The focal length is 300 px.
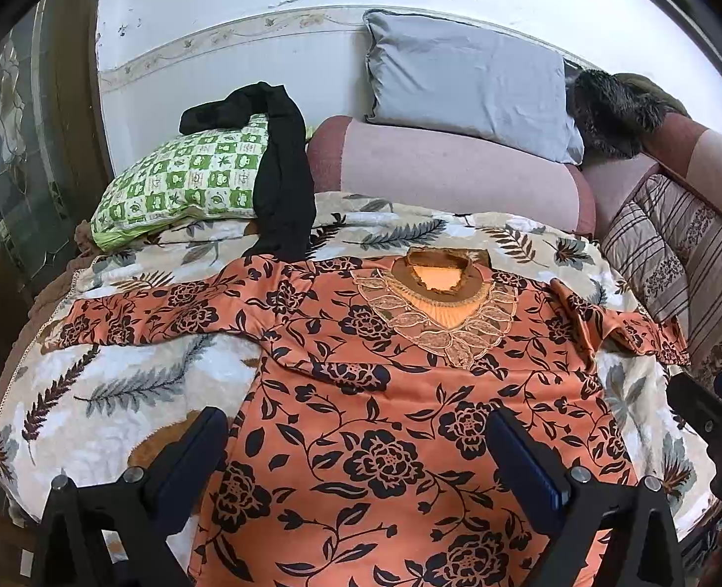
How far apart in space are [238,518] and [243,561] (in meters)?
0.042

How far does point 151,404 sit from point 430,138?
767 millimetres

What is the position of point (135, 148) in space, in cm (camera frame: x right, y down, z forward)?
(-85.6, -59.0, 83.6)

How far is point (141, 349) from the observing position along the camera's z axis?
33.8 cm

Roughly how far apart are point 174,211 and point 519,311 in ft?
2.166

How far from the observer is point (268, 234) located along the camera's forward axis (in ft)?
1.746

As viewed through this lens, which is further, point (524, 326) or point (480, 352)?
point (524, 326)

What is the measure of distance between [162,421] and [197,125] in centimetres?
62.6

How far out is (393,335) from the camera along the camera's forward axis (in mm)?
388

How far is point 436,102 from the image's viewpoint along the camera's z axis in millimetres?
650

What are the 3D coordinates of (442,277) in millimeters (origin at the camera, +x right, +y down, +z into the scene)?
(135, -28, 491)

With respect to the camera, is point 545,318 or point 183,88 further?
point 183,88

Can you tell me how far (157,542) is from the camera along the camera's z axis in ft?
0.122

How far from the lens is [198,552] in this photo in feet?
0.530

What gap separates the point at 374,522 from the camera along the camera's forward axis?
0.203 metres

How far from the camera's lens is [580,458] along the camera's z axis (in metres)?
0.241

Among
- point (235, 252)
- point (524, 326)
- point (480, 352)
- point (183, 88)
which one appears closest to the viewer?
point (480, 352)

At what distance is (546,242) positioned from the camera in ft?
2.029

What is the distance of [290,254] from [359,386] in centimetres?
29.0

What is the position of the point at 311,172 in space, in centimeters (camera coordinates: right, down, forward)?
(-11.4, -28.5, 66.6)

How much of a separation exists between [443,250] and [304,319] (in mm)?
273

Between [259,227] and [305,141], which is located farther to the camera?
[305,141]

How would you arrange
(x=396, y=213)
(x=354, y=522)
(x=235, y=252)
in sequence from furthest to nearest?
(x=396, y=213)
(x=235, y=252)
(x=354, y=522)
